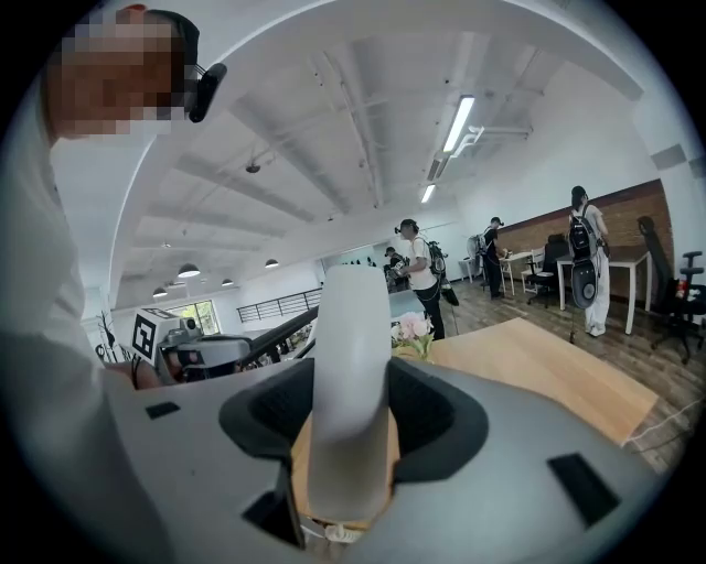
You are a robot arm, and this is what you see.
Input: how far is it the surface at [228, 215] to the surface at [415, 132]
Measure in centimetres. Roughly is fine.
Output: roughly 503 centimeters
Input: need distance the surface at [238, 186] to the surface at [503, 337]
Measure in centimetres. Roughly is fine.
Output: roughly 464 centimeters
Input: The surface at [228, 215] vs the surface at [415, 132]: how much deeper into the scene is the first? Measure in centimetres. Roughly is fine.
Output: roughly 162 centimeters
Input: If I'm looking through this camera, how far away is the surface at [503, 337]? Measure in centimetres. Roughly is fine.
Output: roughly 61 centimeters
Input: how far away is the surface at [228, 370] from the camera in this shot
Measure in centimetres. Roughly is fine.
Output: roughly 21 centimeters
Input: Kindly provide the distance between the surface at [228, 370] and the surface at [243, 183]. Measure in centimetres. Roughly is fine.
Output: roughly 431 centimeters
